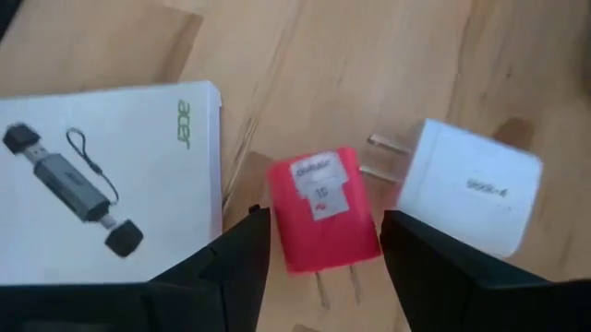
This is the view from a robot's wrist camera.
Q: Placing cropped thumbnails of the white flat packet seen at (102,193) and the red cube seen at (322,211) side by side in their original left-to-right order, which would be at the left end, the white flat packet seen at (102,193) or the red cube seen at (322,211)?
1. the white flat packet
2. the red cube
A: 1
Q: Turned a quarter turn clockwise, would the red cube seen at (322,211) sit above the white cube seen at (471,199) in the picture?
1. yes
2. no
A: 1
